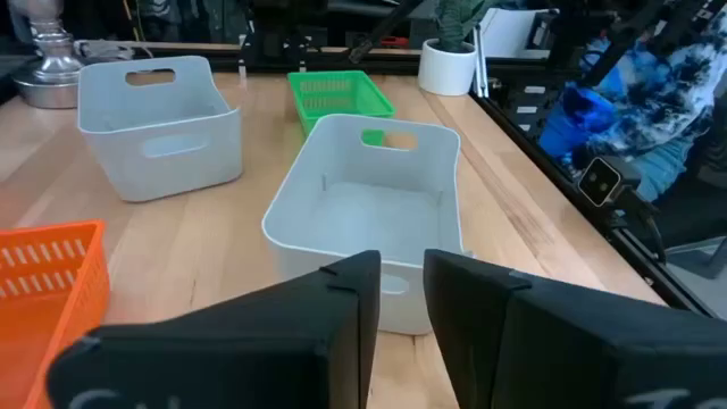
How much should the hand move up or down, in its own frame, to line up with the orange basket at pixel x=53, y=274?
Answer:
down by 0.086 metres
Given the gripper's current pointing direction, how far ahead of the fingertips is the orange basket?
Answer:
0.145 metres
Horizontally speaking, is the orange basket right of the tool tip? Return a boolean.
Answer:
false
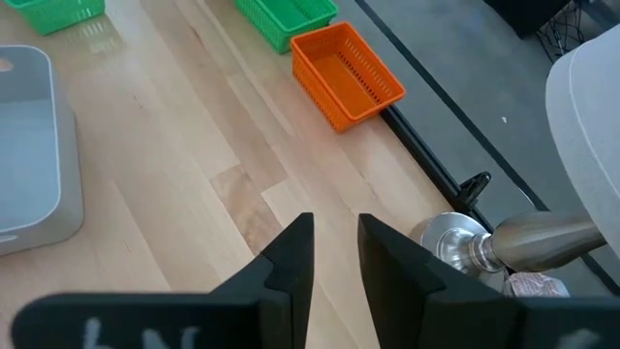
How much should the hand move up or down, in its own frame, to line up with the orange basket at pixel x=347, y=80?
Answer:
up by 0.018 metres
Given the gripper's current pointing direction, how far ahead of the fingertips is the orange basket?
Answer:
0.441 metres
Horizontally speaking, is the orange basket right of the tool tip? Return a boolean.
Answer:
true
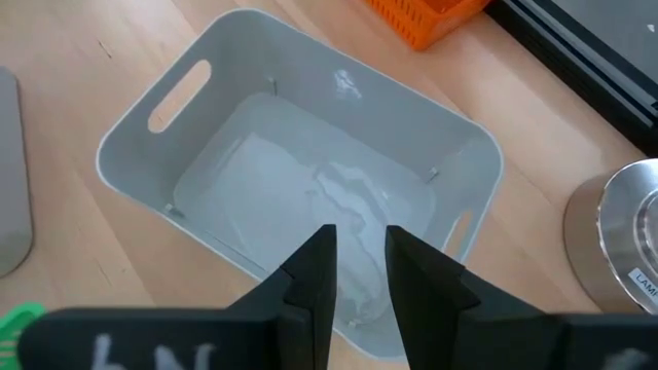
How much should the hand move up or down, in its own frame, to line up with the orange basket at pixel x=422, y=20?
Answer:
up by 0.086 metres
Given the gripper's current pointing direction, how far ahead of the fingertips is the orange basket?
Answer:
0.199 metres
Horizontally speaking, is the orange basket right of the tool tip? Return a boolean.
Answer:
true
